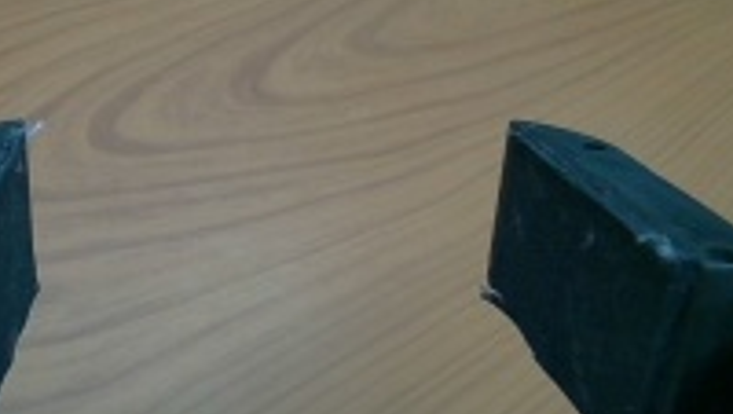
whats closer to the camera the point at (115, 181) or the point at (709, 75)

the point at (115, 181)

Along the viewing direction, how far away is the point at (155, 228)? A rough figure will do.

185 mm

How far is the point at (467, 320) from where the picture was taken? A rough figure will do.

193 mm

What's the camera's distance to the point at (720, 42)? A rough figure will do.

314 mm

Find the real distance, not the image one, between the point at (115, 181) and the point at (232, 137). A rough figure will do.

36 mm

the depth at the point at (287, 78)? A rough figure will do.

235 mm

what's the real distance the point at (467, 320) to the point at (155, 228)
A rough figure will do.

76 mm

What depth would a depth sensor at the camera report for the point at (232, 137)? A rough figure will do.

213 mm

